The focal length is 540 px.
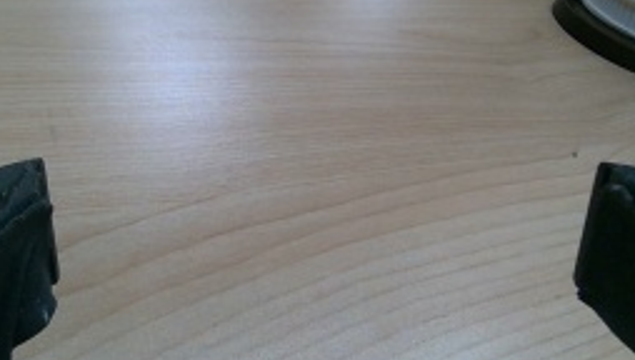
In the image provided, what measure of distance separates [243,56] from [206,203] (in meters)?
0.09

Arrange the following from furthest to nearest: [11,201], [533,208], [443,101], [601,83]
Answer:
[601,83]
[443,101]
[533,208]
[11,201]

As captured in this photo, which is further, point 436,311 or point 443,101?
point 443,101

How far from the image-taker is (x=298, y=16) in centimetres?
26.3

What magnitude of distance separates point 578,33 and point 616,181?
0.915ft

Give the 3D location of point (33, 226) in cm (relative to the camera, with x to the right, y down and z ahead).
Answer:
(-4.1, 0.7, 7.4)

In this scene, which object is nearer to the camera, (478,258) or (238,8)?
(478,258)

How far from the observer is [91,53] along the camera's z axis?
19.7cm

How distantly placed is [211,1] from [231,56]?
0.05 metres

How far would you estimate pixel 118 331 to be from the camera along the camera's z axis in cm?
12.3

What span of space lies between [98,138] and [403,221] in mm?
101

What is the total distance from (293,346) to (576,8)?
294 millimetres

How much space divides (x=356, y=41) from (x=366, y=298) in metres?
0.15

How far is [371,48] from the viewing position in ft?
0.85

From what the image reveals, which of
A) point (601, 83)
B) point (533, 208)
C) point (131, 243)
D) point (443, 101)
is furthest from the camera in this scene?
point (601, 83)

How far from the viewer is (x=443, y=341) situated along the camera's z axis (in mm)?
148

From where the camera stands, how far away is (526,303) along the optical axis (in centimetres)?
16.6

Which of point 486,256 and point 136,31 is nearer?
point 486,256

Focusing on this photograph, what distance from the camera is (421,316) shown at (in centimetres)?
15.2

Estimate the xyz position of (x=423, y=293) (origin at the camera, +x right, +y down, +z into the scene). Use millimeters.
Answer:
(29, 32, 158)

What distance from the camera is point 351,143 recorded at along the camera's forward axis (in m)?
0.20

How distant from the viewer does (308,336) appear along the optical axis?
0.14 metres

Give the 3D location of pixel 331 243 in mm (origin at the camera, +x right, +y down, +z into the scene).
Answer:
(4, 19, 162)
